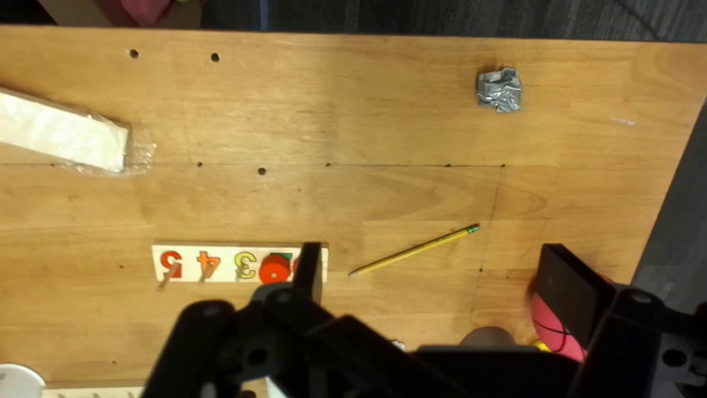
Input: Can you tell how far the wooden board located at (189, 271) is from the camera in cm? No need to be exact. Just the number.
Output: 53
Input: Tell me how far it is between the spot at (558, 30) and the wooden board located at (189, 271). (Unit: cm) No need to be exact. Just the number.
Output: 140
Input: What depth would a depth sensor at the camera report for the spot at (248, 290) in cm? No need to be exact. Just the number.
Output: 55
Input: What distance separates the spot at (75, 350) from the camera in cm? No need to be exact. Just the number.
Output: 57
Input: Does the spot at (218, 89) or the spot at (41, 279) sit farther from the camera?
Output: spot at (41, 279)
Input: How far is the spot at (558, 30) from me, looking through this camera in cm? No need to be exact. Just the number.
Output: 137
